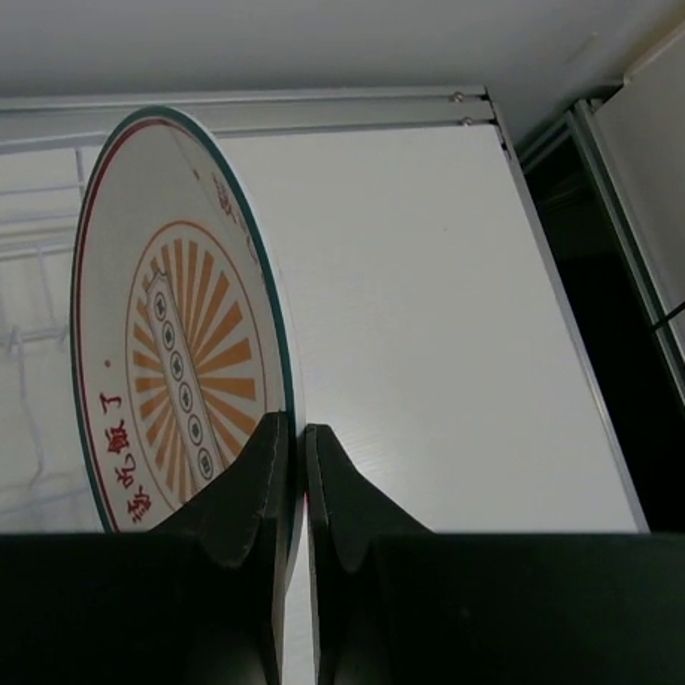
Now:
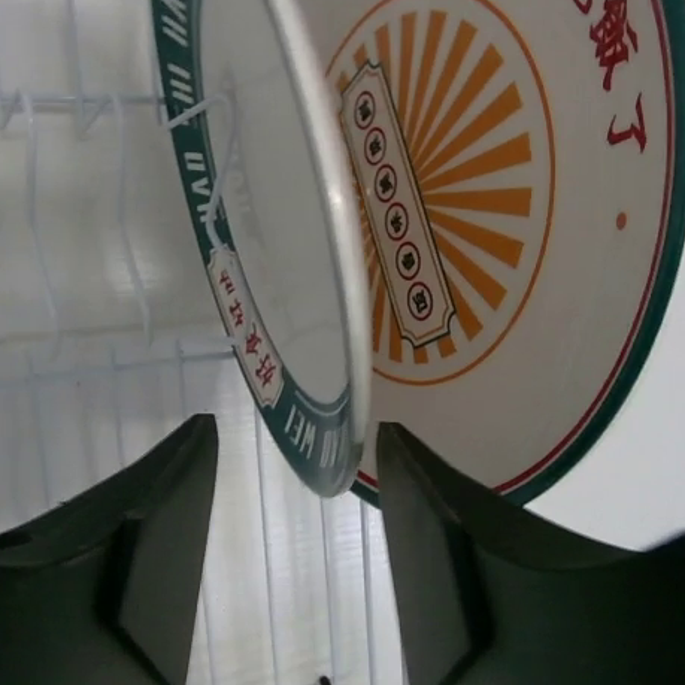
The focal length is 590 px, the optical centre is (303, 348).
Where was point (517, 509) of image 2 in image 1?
on the gripper
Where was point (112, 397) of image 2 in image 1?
hidden
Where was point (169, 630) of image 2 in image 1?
on the gripper
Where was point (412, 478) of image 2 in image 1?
on the gripper
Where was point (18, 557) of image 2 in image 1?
on the gripper
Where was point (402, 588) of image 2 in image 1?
on the gripper
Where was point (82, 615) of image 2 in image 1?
on the gripper
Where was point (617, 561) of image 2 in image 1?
on the gripper
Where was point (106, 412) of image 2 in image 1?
out of view
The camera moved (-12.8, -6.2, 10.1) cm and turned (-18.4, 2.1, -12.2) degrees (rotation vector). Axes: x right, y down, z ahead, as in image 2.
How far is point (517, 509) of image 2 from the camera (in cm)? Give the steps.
In image 1: it moves with the camera, so can't triangulate
Estimated depth: about 8.8 cm
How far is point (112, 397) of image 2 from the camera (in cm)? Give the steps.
In image 1: hidden, so can't triangulate
Estimated depth: about 26.8 cm
